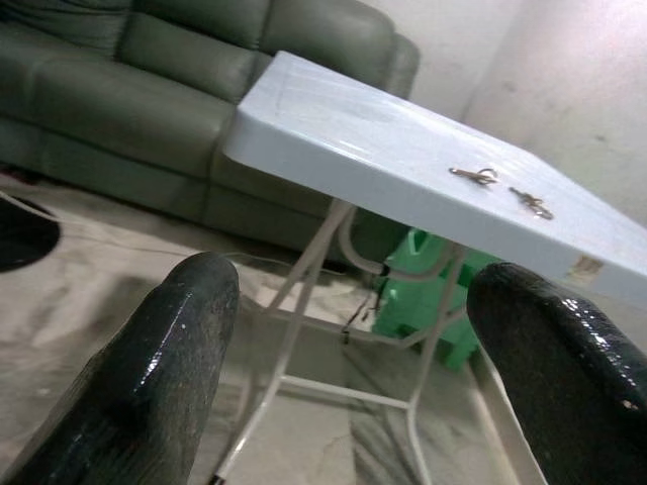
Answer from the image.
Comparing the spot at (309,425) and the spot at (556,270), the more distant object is the spot at (309,425).
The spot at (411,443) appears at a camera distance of 90.2 cm.
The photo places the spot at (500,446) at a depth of 111.6 cm.
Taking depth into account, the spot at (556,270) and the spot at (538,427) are 39.5 cm apart.
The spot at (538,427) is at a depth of 7.4 cm.
